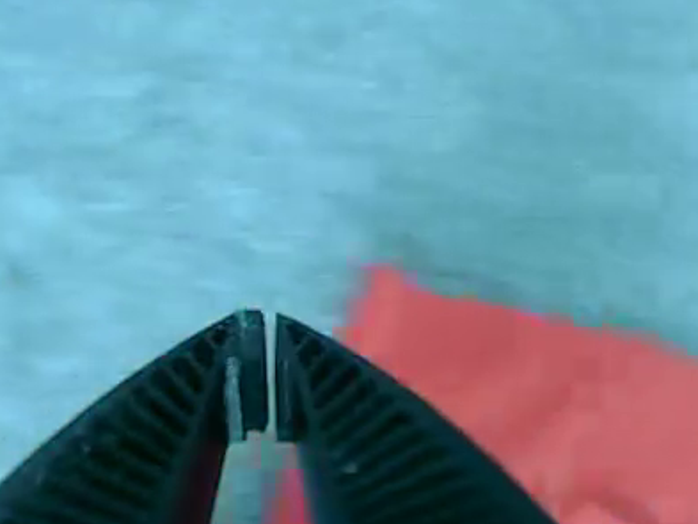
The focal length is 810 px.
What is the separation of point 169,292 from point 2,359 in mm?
48

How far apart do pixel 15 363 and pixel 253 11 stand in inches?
4.52

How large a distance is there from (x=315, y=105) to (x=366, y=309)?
60 millimetres

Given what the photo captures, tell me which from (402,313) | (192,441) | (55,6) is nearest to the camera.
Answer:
(192,441)

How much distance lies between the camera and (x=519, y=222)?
0.791 ft

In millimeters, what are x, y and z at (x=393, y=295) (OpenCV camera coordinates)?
(13, 10, 234)

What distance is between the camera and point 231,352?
0.405 feet

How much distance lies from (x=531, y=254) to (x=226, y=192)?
93mm

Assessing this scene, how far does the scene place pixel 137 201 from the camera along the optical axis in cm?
21.7

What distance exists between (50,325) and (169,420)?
124 millimetres

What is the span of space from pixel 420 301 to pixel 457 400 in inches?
1.19

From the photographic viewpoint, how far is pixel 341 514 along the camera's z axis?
3.61 inches

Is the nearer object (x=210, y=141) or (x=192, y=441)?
(x=192, y=441)

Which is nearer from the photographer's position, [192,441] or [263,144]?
[192,441]

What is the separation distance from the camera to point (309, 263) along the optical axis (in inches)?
8.95

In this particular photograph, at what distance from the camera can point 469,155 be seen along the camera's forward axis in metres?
0.233

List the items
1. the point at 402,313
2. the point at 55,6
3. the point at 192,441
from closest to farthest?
the point at 192,441, the point at 55,6, the point at 402,313

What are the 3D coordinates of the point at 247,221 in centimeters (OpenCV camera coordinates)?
(-2.8, -1.1, 22.2)

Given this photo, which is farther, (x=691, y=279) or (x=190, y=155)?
(x=691, y=279)

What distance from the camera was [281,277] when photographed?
227 mm

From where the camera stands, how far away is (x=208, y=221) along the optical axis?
22.1 centimetres

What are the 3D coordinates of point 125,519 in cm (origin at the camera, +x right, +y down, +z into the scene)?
(-2.4, 2.8, 8.9)

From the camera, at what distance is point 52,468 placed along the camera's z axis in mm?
96
